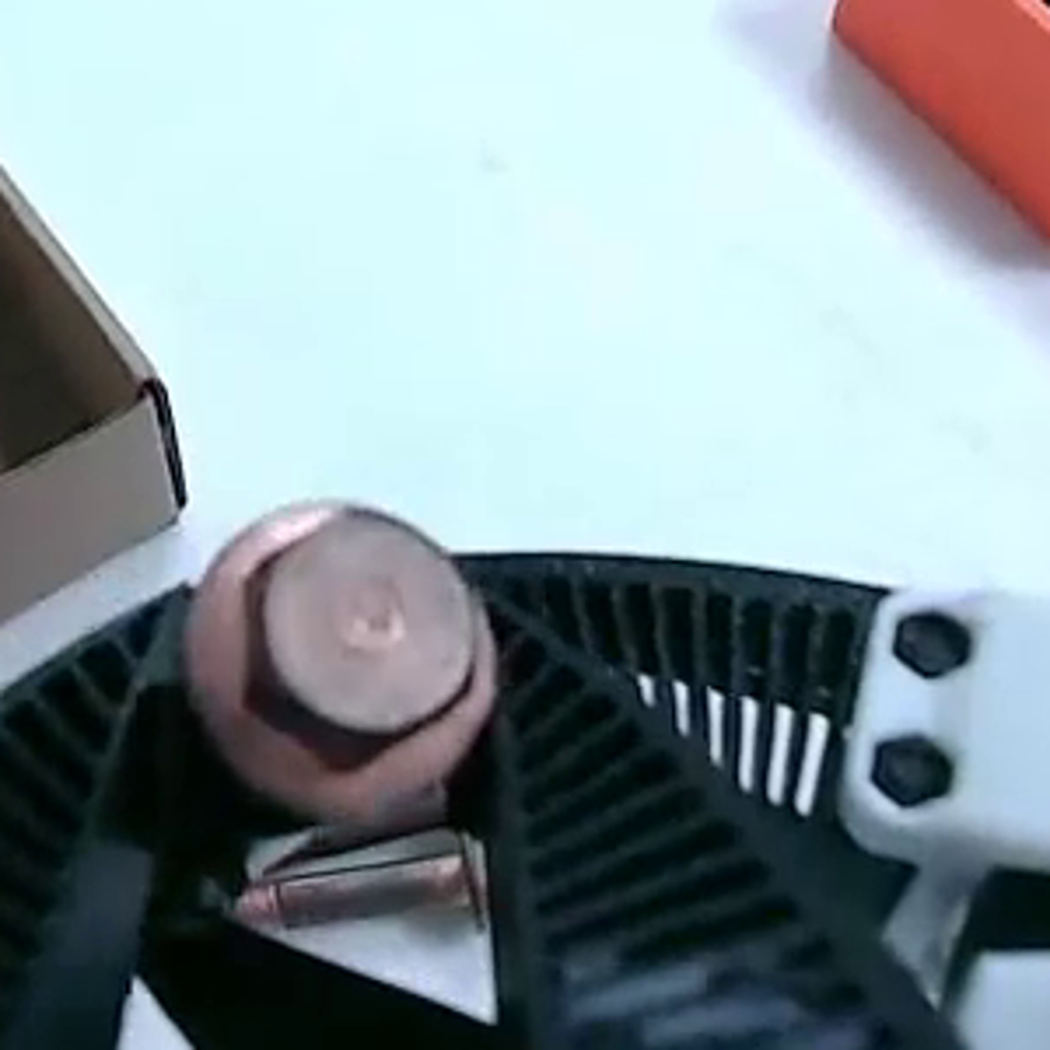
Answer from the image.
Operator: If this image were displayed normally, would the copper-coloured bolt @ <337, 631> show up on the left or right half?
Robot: left
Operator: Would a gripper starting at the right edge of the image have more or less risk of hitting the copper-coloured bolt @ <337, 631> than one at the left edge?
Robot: less
